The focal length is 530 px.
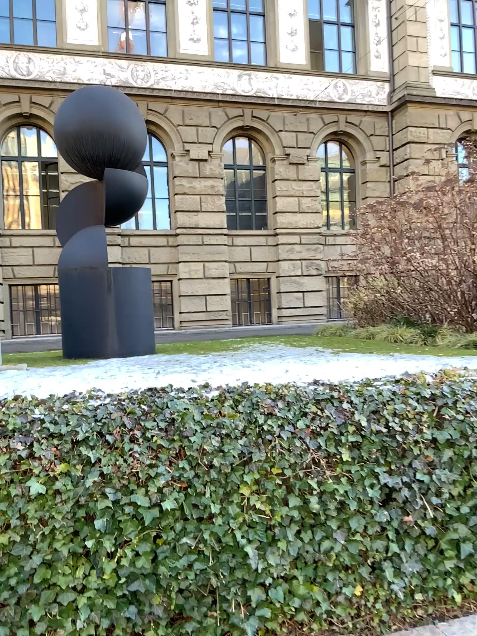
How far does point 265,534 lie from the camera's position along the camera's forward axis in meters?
2.49

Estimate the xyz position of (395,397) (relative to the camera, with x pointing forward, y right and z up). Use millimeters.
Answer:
(3014, 901, -494)

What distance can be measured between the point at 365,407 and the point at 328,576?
871mm

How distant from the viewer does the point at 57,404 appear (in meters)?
2.60

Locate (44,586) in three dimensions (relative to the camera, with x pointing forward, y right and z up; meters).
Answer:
(2.20, -0.80, -1.15)

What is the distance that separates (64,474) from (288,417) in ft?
3.61

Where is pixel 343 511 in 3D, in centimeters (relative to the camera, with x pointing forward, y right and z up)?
(261, 52, -99)

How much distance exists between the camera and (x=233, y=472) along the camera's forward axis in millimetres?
2482

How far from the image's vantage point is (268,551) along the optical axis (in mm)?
2480

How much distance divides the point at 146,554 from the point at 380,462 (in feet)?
4.07

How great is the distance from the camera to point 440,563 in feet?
8.82

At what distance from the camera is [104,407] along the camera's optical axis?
2666 mm

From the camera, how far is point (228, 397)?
2.79 meters

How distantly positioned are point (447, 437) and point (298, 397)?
83cm

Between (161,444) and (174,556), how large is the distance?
49 cm

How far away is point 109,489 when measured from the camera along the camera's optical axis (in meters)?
2.30

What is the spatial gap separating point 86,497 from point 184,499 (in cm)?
43

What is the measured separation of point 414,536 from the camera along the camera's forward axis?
268 centimetres
